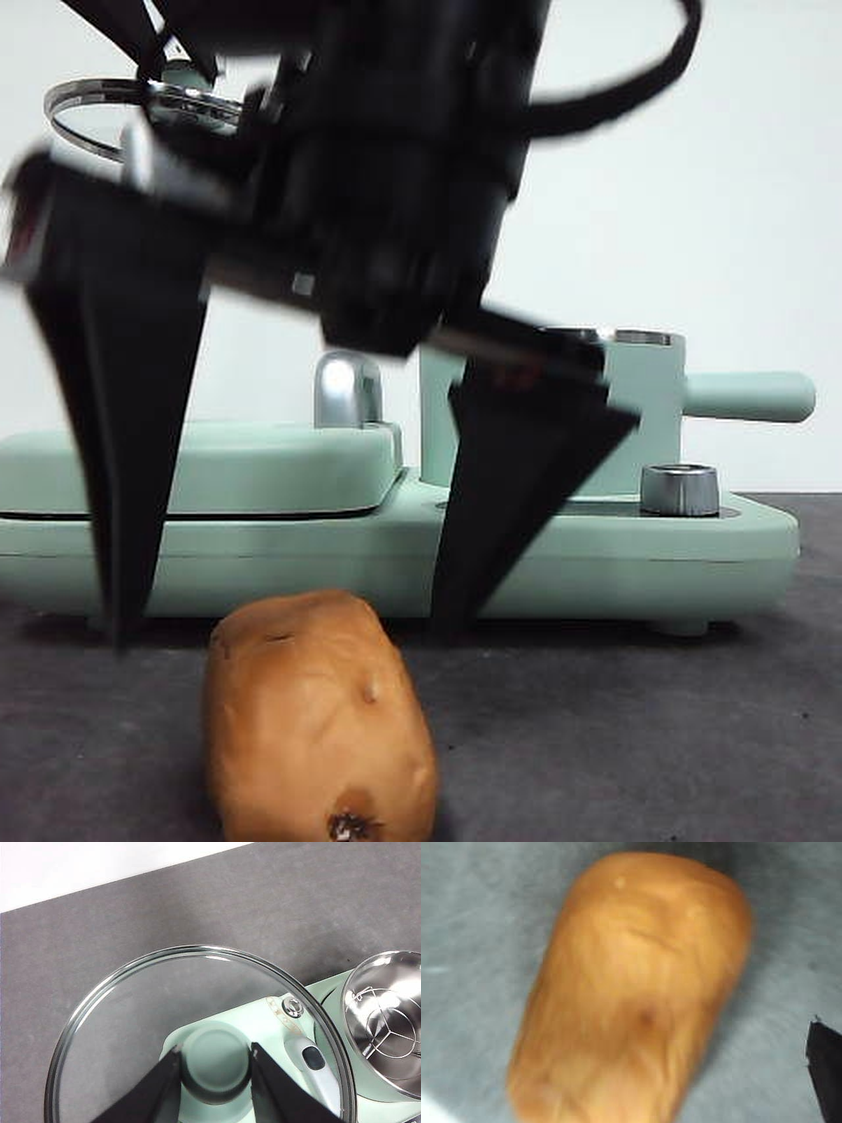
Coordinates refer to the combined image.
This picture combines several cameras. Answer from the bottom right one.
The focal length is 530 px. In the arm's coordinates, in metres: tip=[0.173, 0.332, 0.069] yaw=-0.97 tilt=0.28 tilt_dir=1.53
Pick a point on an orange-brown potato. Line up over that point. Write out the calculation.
Orange-brown potato: at (629, 1006)
Going straight down, the gripper lands at: (613, 1043)
Gap right in the picture ≈ 0.004 m
Gap up in the picture ≈ 0.012 m
Picture right, in the arm's axes = (cos(yaw), sin(yaw)) = (cos(-0.97), sin(-0.97)) = (0.565, -0.825)
Picture up, in the arm's axes = (-sin(yaw), cos(yaw)) = (0.825, 0.565)
Move = gap right × picture right + gap up × picture up = 0.004 × (0.565, -0.825) + 0.012 × (0.825, 0.565) = (0.012, 0.003) m
Target = tip + move = (0.173, 0.332) + (0.012, 0.003) = (0.185, 0.335) m
Length of the move = √(0.012² + 0.003²) = 0.012 m
Lined up already (within 0.02 m)? 0.012 < 0.02, so yes
